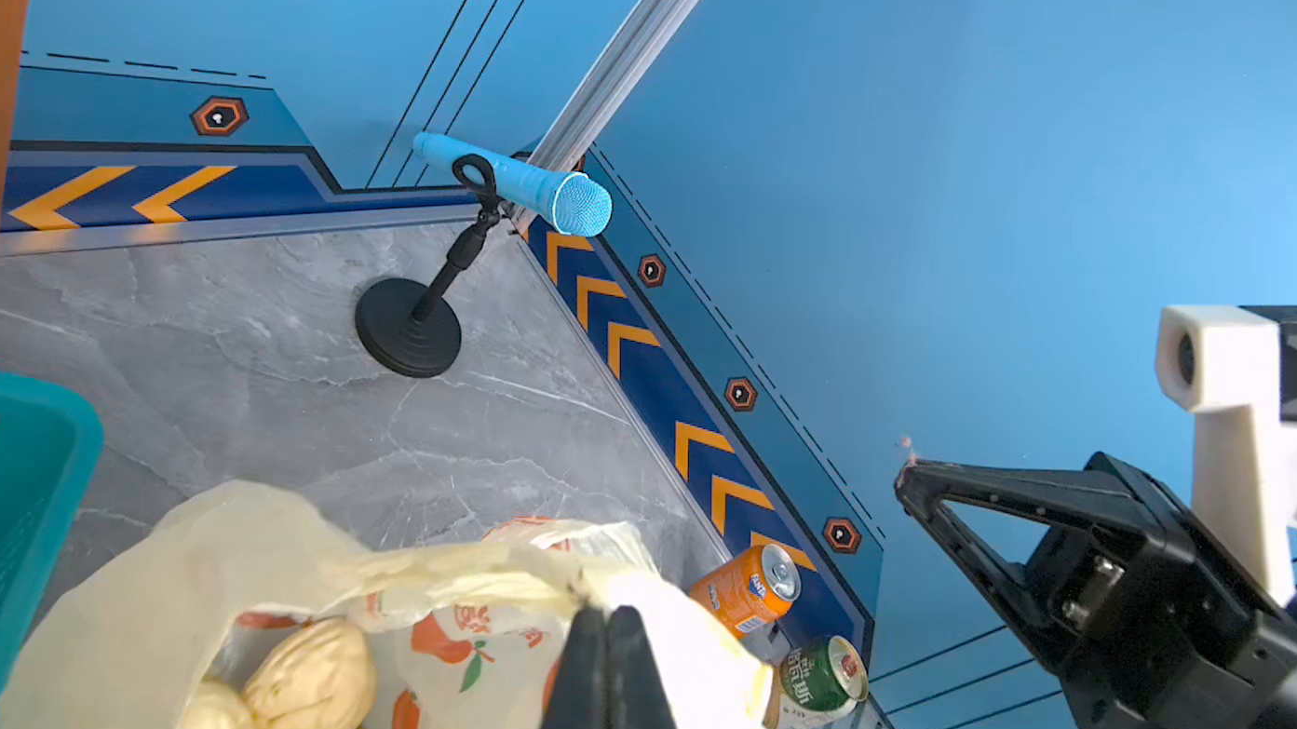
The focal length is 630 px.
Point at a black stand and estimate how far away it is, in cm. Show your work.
Location: (410, 329)
Edges: (382, 364), (498, 196)
Size in the image = sqrt((498 - 382)**2 + (364 - 196)**2) = 204 px
Physical size ~ 20.2 cm
Distance from the camera = focal length * physical size / size in the image = 630 * 20.2 / 204 = 62.4 cm
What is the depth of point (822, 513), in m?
0.805
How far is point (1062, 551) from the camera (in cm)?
24.5
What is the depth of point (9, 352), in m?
0.440
